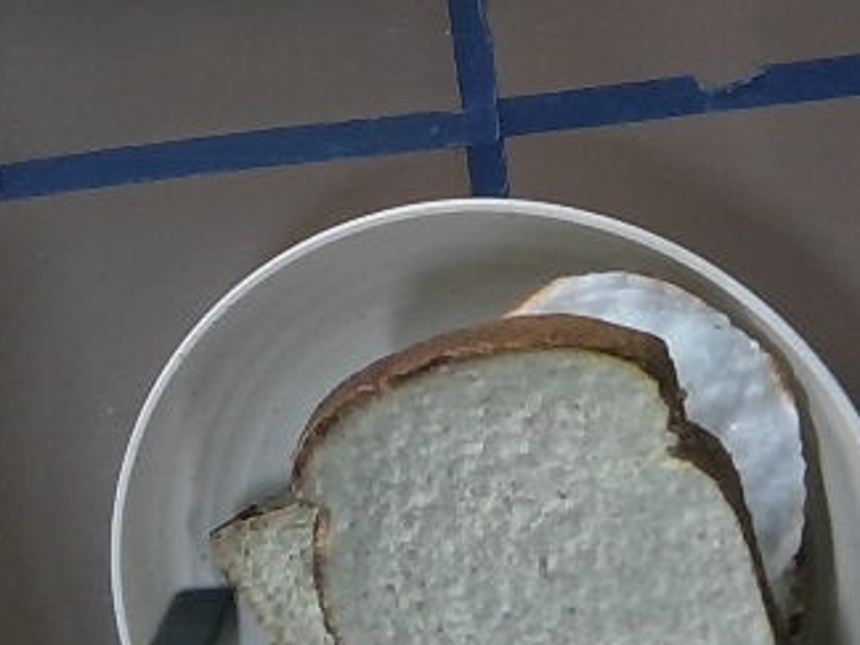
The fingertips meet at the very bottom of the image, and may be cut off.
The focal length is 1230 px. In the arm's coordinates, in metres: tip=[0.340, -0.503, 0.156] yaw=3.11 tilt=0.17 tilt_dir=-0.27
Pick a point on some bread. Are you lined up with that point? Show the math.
Bread: at (548, 595)
Going straight down, the gripper lands at: (599, 430)
Gap right in the picture ≈ -0.013 m
Gap up in the picture ≈ -0.039 m
Picture right, in the arm's axes = (cos(yaw), sin(yaw)) = (cos(3.11), sin(3.11)) = (-1.000, 0.032)
Picture up, in the arm's axes = (-sin(yaw), cos(yaw)) = (-0.032, -1.000)
Move = gap right × picture right + gap up × picture up = -0.013 × (-1.000, 0.032) + (-0.039) × (-0.032, -1.000) = (0.014, 0.039) m
Target = tip + move = (0.340, -0.503) + (0.014, 0.039) = (0.354, -0.464) m
Distance to move = √(0.014² + 0.039²) = 0.041 m
Lined up (within 0.02 m)? 0.041 ≥ 0.02, so no
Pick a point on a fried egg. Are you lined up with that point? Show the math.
Fried egg: at (720, 367)
Going straight down, the gripper lands at: (599, 430)
Gap right in the picture ≈ 0.026 m
Gap up in the picture ≈ 0.008 m
Picture right, in the arm's axes = (cos(yaw), sin(yaw)) = (cos(3.11), sin(3.11)) = (-1.000, 0.032)
Picture up, in the arm's axes = (-sin(yaw), cos(yaw)) = (-0.032, -1.000)
Move = gap right × picture right + gap up × picture up = 0.026 × (-1.000, 0.032) + 0.008 × (-0.032, -1.000) = (-0.026, -0.007) m
Target = tip + move = (0.340, -0.503) + (-0.026, -0.007) = (0.314, -0.510) m
Distance to move = √((-0.026)² + (-0.007)²) = 0.027 m
Lined up (within 0.02 m)? 0.027 ≥ 0.02, so no
